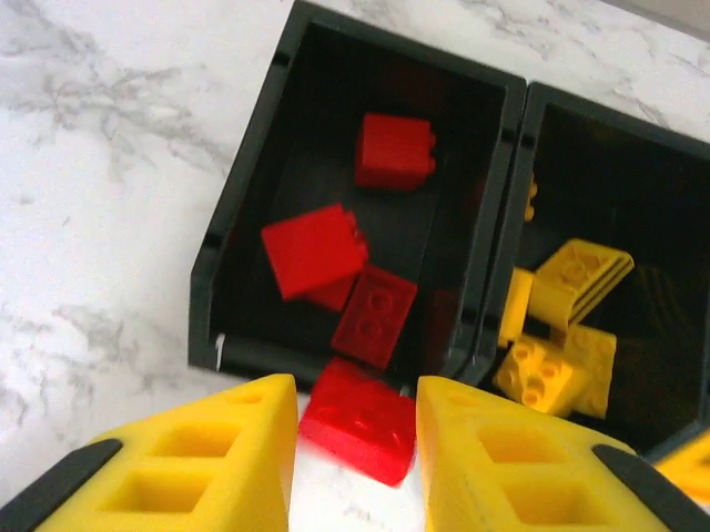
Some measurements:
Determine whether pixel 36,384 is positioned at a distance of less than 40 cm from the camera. yep
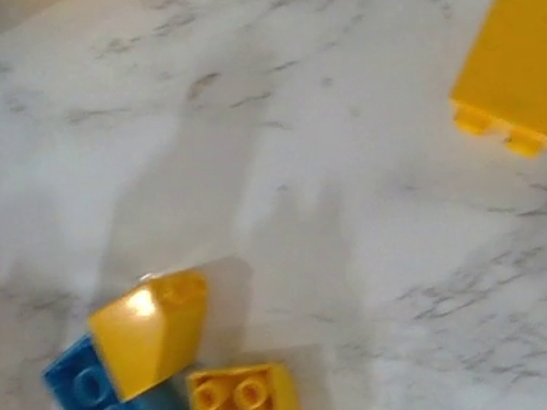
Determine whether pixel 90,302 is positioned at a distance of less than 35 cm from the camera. yep
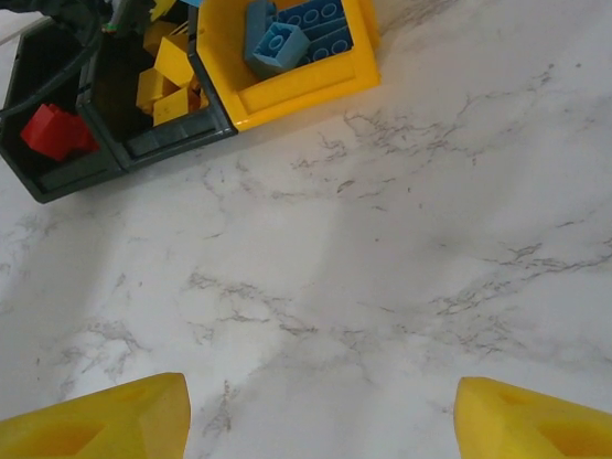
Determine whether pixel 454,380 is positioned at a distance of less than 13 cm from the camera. nope
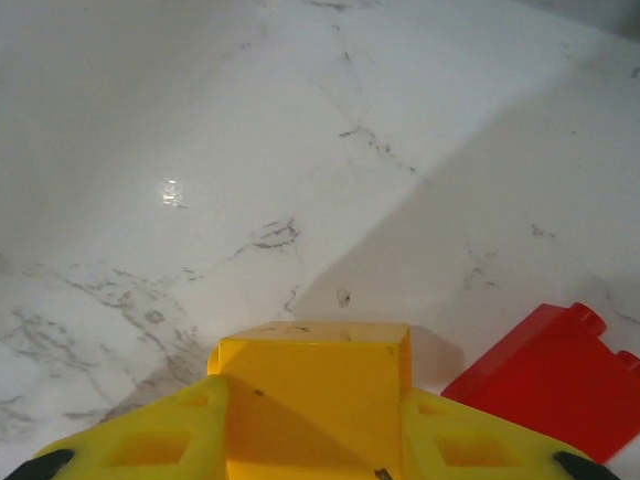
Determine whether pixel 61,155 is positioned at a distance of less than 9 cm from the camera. nope
